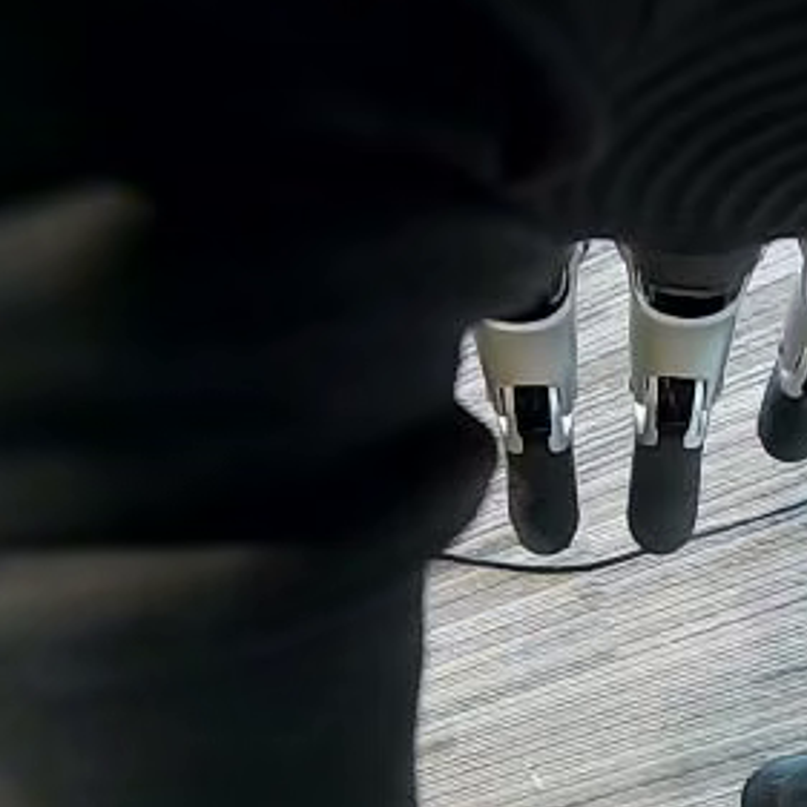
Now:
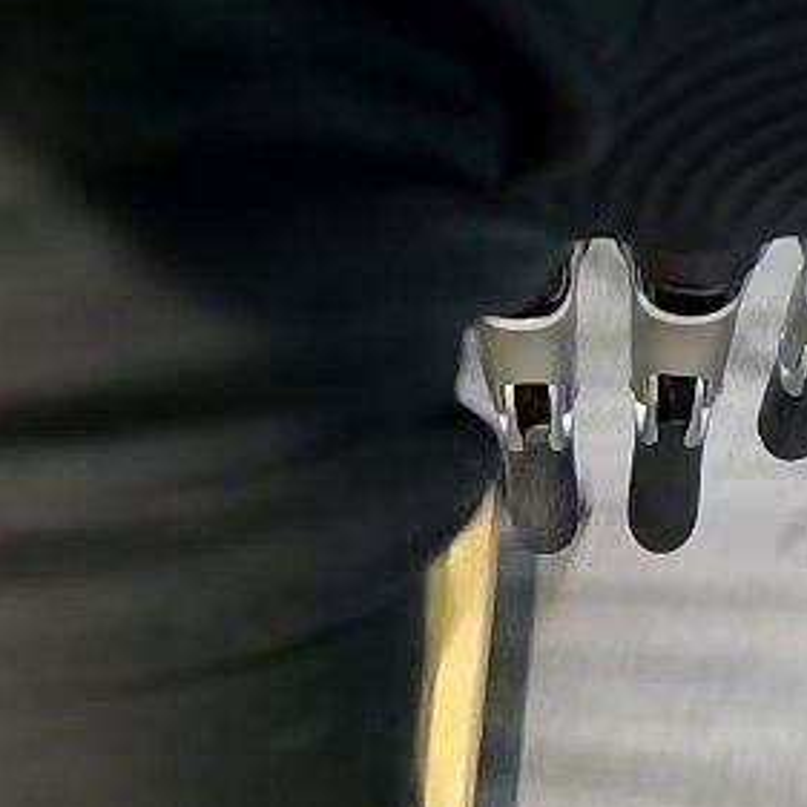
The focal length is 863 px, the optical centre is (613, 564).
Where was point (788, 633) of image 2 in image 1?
[623, 801]
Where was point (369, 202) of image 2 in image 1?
on the gripper
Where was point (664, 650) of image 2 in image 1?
out of view
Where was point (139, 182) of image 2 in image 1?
on the gripper
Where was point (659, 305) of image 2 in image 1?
on the gripper
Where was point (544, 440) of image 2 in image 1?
on the gripper
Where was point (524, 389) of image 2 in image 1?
on the gripper
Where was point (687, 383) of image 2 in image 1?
on the gripper
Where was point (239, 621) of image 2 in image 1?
on the gripper
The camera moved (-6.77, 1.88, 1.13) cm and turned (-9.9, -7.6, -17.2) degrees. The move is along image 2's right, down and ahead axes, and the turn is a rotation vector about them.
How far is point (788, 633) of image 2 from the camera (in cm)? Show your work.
Match in image 1: (623, 801)
Lens distortion: small
Without the rotation = (623, 801) rotated by (9.9, 7.6, 17.2) degrees = (688, 659)
Disparity in x = 688 - 788 = -100 px
Pixels from centre = 688 - 613 = 75 px
Depth = (focal length × move right - pixels from centre × move ahead) / disparity = (863 × (-6.77) - 75 × 1.13) / (-100) = (-5842.51 - 84.75) / (-100) = -5927.26 / (-100) = 59.3 cm
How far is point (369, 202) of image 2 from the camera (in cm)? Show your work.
Match in image 1: it moves with the camera, so can't triangulate
Depth by eye ≈ 4.7 cm
